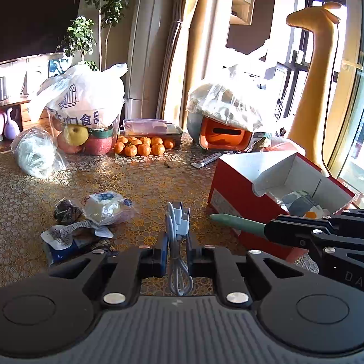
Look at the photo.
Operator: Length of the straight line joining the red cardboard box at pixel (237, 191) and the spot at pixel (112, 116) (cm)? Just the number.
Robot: 36.2
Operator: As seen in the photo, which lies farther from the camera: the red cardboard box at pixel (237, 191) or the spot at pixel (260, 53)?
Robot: spot at pixel (260, 53)
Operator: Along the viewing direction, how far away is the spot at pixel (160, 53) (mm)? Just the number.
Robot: 1439
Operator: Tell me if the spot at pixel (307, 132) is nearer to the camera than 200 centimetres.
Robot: Yes
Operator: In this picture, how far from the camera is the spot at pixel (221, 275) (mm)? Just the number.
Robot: 72
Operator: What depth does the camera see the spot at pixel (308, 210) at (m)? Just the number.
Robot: 0.400
